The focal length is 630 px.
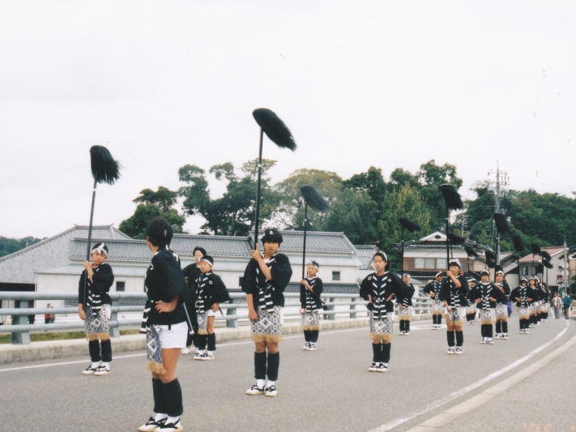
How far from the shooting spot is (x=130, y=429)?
5.39 m

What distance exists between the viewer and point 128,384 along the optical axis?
7.80m

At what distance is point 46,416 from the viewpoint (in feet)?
19.1

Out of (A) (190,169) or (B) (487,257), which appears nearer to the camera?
(B) (487,257)

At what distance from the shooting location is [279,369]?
9741 millimetres

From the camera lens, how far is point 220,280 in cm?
1085

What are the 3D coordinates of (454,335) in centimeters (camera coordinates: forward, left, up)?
(1274, -337, -243)

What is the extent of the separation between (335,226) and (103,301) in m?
60.5

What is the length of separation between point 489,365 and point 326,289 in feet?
127

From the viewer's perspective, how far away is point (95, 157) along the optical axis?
9.48m

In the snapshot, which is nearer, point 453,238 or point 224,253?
point 453,238

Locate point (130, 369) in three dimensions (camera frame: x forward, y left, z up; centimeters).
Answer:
(926, 233, -227)

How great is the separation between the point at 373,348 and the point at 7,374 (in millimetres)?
5258

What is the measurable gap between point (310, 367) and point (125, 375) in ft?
9.76

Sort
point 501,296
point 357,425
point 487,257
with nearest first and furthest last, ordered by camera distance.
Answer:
point 357,425 → point 501,296 → point 487,257

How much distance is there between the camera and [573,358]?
1172cm

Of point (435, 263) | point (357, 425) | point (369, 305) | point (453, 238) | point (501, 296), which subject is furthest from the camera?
point (435, 263)

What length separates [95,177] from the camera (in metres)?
9.53

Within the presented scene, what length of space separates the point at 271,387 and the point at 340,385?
1.33 metres

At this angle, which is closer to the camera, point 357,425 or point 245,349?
point 357,425

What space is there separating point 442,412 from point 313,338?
7340mm

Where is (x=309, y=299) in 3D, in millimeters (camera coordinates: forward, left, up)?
(14162, -494, -1887)

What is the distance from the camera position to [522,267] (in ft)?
258
